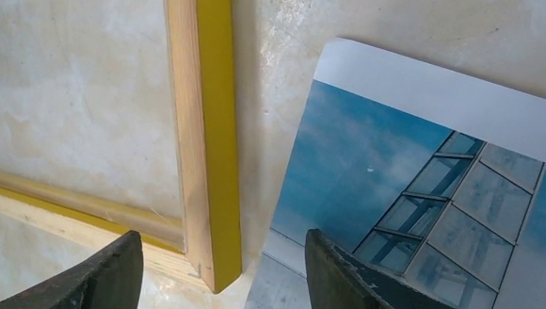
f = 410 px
What distance is the spot at pixel (57, 42) from the camera at? Report lengths in inches. Reply in plain English.
That's 8.2 inches.
I want to know how far the spot at pixel (500, 22) is from the camera. Report lengths in inches. Reply in plain English.
The camera is 4.5 inches from the spot at pixel (500, 22).
i need the depth for the spot at pixel (73, 302)
Report lengths in inches. Reply in plain English.
It's about 3.1 inches away.
